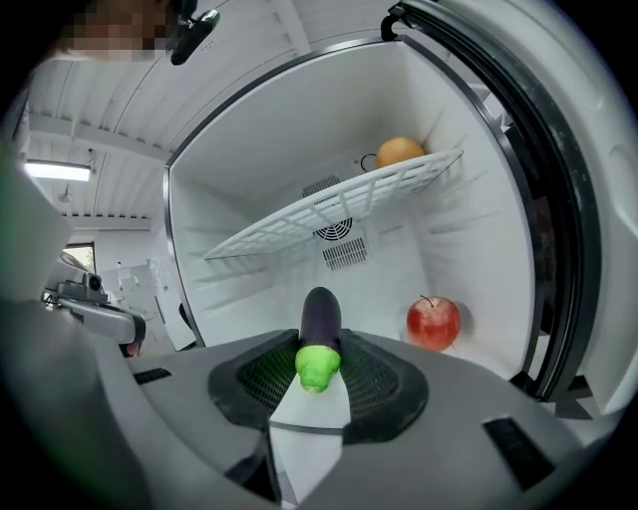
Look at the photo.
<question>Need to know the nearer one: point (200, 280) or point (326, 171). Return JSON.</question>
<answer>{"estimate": "point (200, 280)"}</answer>
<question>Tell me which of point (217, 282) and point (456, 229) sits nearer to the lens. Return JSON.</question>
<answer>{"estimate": "point (456, 229)"}</answer>
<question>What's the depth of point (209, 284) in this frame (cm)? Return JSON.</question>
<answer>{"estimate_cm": 19.0}</answer>
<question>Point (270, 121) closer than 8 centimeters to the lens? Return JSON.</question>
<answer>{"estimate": false}</answer>
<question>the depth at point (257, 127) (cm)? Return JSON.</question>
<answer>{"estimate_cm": 17.1}</answer>
